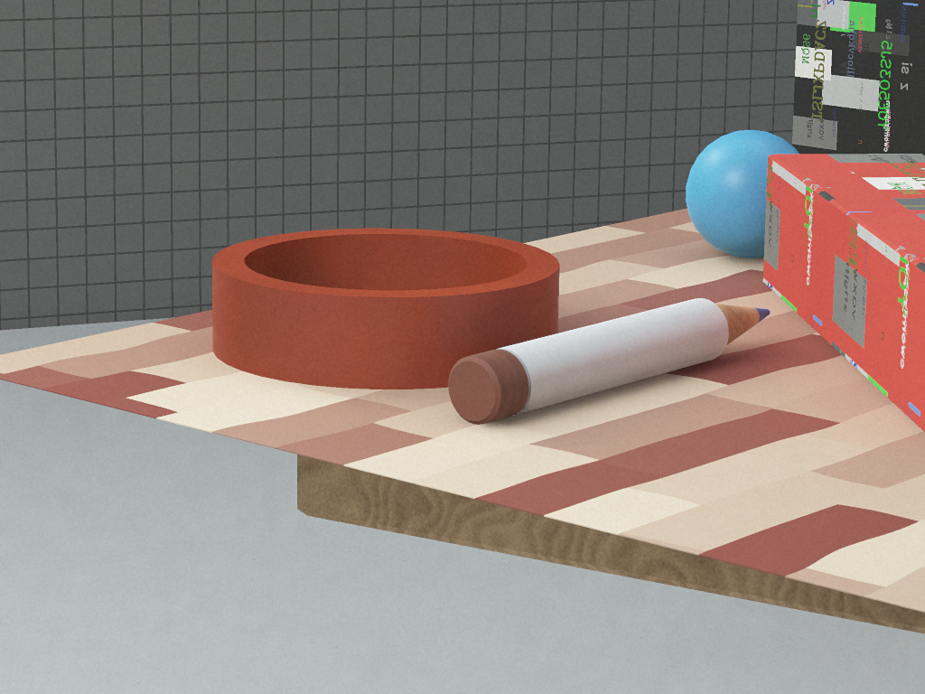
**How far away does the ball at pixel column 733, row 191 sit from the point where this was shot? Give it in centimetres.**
90.9

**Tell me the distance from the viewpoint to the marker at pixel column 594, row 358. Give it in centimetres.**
74.4

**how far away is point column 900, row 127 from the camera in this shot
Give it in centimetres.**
102.3

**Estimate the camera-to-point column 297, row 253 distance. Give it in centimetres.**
82.4

